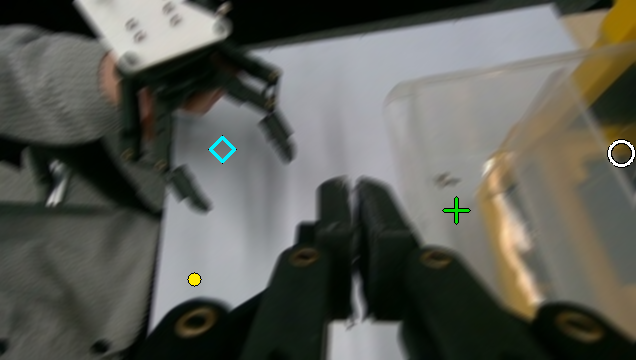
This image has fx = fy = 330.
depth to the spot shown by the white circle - 8.1 in.
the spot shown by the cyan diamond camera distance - 15.4 in.
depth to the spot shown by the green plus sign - 12.6 in.
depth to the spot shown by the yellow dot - 12.8 in.
